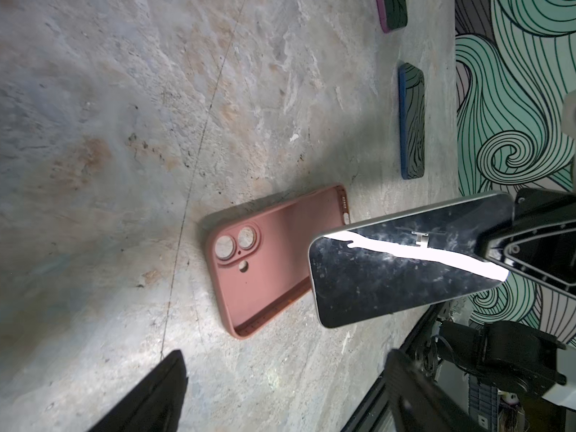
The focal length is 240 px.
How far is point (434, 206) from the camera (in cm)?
16.5
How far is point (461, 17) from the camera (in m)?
0.558
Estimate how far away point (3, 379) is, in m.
0.096
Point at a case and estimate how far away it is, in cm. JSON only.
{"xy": [272, 262], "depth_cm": 18.7}
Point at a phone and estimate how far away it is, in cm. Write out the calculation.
Location: (403, 269)
Edge pixels: (312, 283), (483, 241)
Apparent size = √((483 - 312)² + (283 - 241)²) = 176 px
Physical size ≈ 12.6 cm
Depth = focal length · physical size / apparent size = 240 · 12.6 / 176 = 17.2 cm
